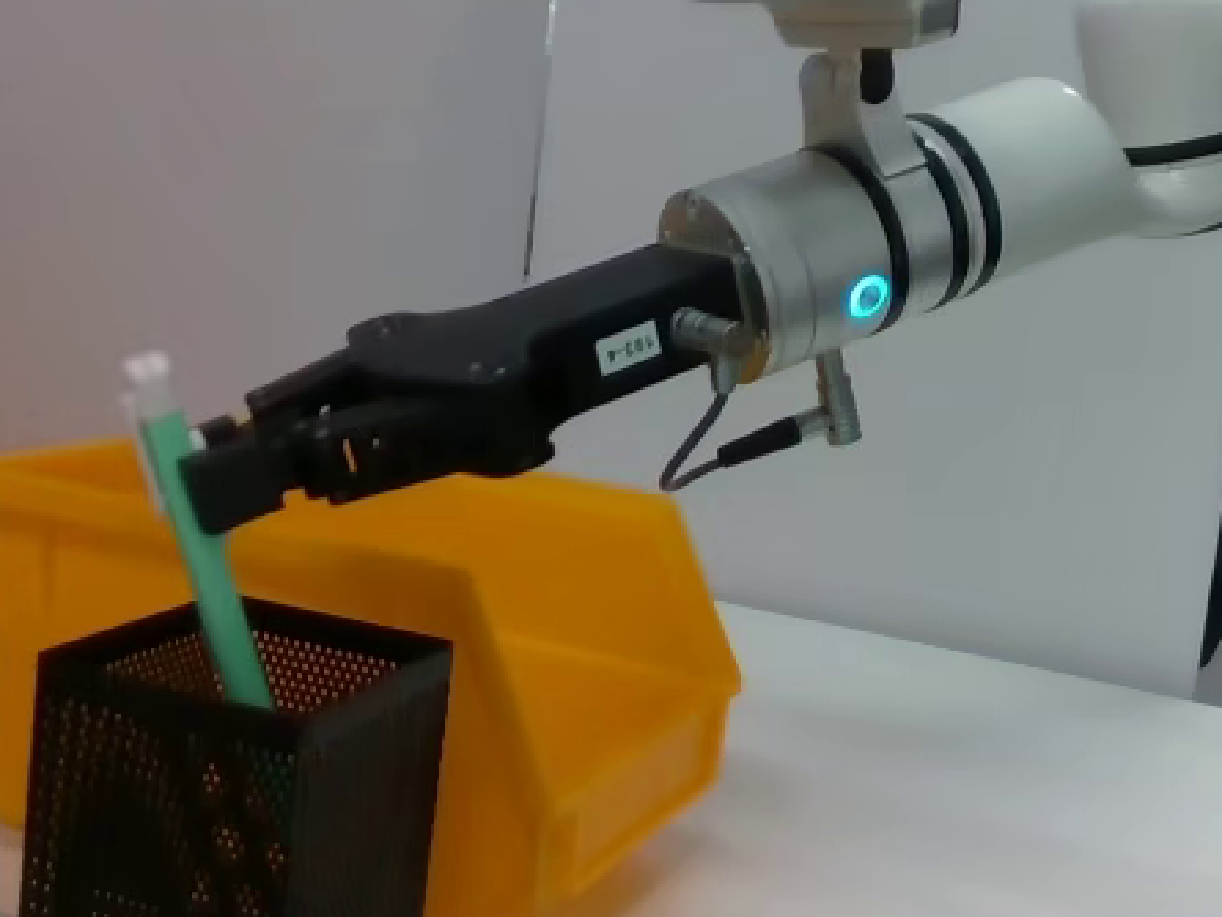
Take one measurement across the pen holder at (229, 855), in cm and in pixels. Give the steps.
Physical span ≈ 9.5 cm
Opposite edges: (30, 795), (429, 831)
Apparent span = √((429 - 30)² + (831 - 795)²) = 401 px
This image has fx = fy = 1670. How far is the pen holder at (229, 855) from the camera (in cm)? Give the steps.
Depth = focal length · physical span / apparent span = 1670 · 9.5 / 401 = 39.6 cm
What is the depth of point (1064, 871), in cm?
61.3
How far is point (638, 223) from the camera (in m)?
0.93
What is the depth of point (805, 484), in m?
0.91
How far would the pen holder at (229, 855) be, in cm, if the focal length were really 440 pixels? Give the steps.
Depth = focal length · physical span / apparent span = 440 · 9.5 / 401 = 10.4 cm
